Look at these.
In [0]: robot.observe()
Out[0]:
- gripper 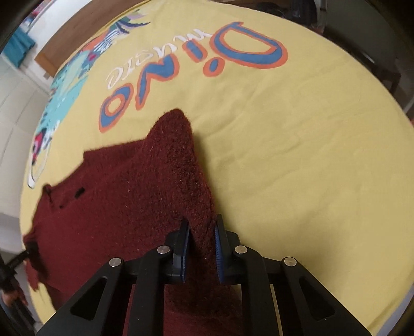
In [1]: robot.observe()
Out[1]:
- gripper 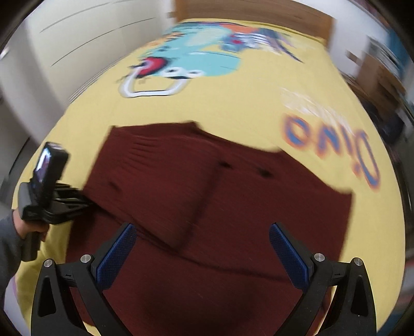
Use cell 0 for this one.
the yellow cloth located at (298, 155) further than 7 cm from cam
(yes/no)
Yes.

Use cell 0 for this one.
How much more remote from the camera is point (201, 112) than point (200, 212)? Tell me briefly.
Around 5.2 cm deeper.

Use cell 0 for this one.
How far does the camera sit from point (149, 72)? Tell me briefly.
It's roughly 22.8 cm from the lens.

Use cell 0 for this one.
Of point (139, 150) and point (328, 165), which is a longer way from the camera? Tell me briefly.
Probably point (139, 150).

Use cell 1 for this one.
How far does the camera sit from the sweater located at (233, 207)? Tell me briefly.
I'd say 22.9 cm.

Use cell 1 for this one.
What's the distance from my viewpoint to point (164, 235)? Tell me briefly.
That's 20.0 cm.

